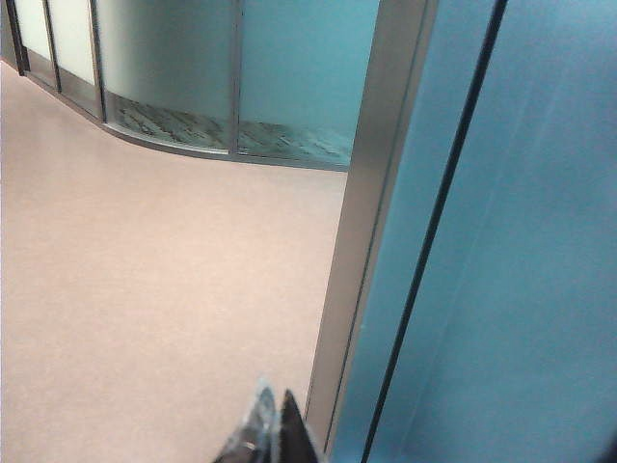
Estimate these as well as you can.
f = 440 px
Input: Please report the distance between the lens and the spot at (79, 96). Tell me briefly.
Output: I'd estimate 2.60 m.
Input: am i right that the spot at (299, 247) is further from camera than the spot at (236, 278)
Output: yes
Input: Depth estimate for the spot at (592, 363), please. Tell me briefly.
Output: The spot at (592, 363) sits about 0.30 m away.
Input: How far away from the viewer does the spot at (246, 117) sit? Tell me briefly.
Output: 2.34 m or so.
